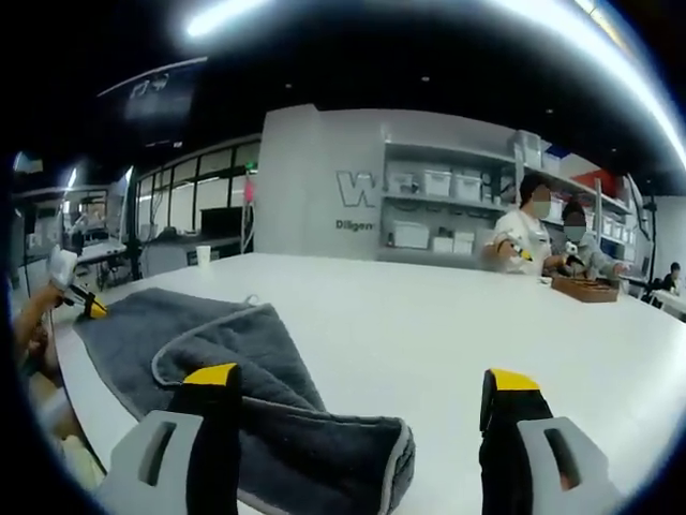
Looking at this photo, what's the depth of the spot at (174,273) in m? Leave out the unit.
0.65
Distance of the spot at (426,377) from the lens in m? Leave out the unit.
0.26
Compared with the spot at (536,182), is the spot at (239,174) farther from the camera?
yes
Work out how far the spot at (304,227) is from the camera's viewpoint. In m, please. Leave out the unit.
2.86
